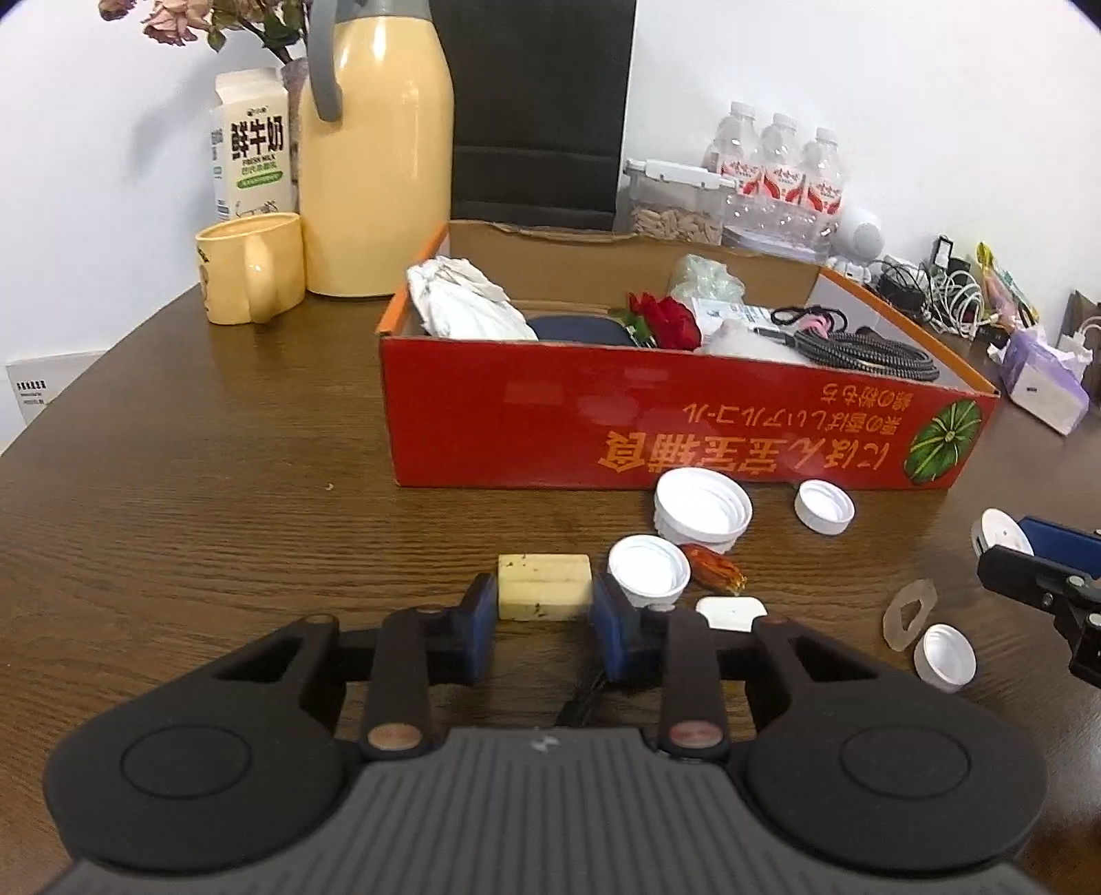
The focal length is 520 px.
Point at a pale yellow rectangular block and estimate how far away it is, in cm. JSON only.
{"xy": [544, 586], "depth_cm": 15.9}
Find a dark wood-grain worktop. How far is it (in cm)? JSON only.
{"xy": [207, 482], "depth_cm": 20.8}
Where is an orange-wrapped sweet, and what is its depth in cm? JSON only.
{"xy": [716, 569], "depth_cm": 18.2}
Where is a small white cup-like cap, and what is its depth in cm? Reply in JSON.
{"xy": [649, 570], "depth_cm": 17.9}
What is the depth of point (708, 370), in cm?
18.9
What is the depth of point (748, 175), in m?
0.53
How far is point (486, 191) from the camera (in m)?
0.49
